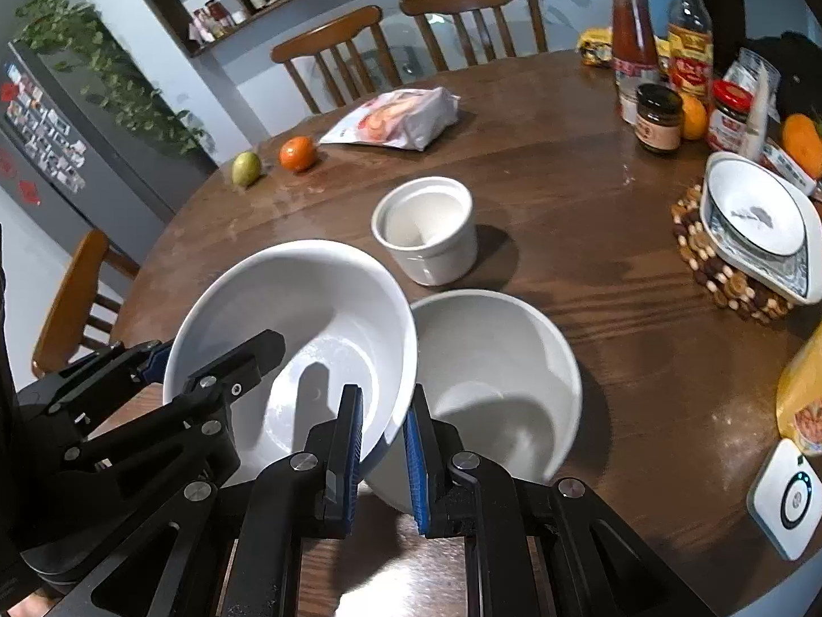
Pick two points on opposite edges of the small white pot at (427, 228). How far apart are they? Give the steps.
True size ≈ 9.7 cm
Edge pixels: (399, 186), (469, 270)
Size in the image = √((469 - 399)² + (270 - 186)²) = 109 px
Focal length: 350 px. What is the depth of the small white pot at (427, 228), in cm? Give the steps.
Distance = focal length × true size / size in the image = 350 × 9.7 / 109 = 31.1 cm
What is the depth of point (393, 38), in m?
1.105
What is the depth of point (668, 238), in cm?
23.0
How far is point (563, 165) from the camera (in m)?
0.324
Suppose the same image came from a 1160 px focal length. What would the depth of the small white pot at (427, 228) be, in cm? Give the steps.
Distance = focal length × true size / size in the image = 1160 × 9.7 / 109 = 103.2 cm
